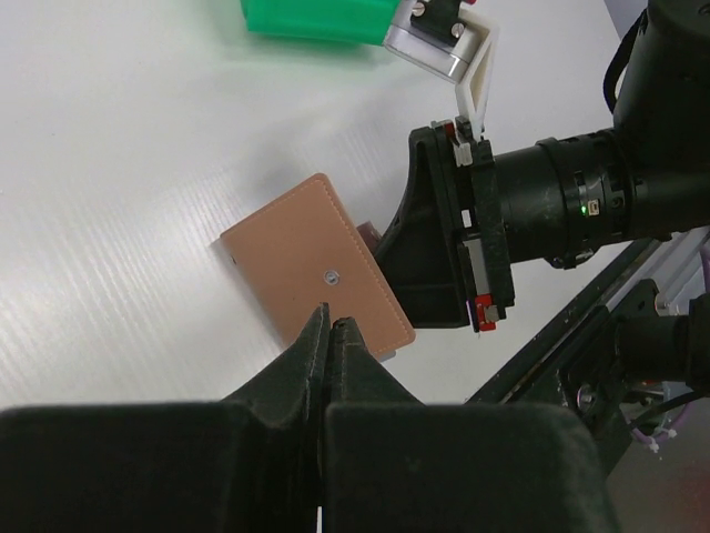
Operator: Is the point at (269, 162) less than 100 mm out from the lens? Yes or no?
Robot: No.
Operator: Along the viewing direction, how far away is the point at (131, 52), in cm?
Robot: The depth is 25.4 cm.
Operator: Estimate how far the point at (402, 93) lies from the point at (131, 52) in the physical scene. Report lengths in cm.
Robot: About 19.8 cm, straight-line.
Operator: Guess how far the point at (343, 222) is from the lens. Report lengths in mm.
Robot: Estimated at 228 mm.
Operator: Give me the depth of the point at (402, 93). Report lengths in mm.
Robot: 354 mm.
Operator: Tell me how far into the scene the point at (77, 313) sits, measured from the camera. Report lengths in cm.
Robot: 22.2 cm.
